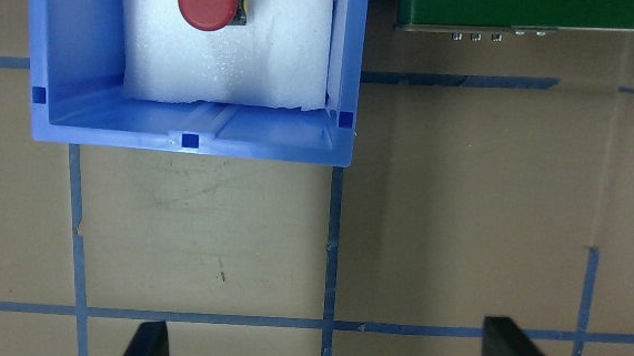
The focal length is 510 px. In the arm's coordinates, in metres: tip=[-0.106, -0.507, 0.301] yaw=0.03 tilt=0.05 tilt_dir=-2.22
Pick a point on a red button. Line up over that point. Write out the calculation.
Red button: pixel (208, 1)
Spot straight below the gripper: (309, 159)
Error right in the picture: about -0.064 m
Error up in the picture: about 0.125 m
Picture right, in the arm's axes = (cos(yaw), sin(yaw)) = (cos(0.03), sin(0.03)) = (1.000, 0.030)
Picture up, in the arm's axes = (-sin(yaw), cos(yaw)) = (-0.030, 1.000)
Move = error right * picture right + error up * picture up = -0.064 * (1.000, 0.030) + 0.125 * (-0.030, 1.000) = (-0.068, 0.123) m
New position = tip + move = (-0.106, -0.507) + (-0.068, 0.123) = (-0.174, -0.384) m
Length of the move = sqrt((-0.068)^2 + 0.123^2) = 0.141 m
Lined up already (within 0.02 m)? 0.141 >= 0.02, so no
